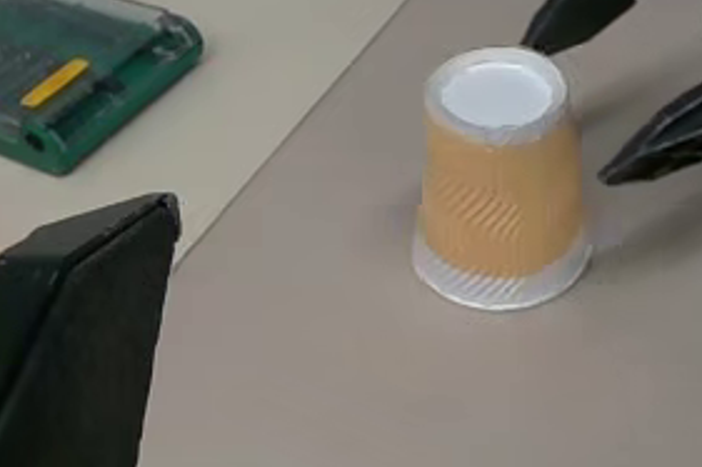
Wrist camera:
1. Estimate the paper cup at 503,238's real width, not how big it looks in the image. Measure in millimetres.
59 millimetres
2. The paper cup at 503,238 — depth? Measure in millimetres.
Roughly 373 millimetres from the viewpoint.
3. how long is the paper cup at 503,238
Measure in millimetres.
My estimate is 100 millimetres.
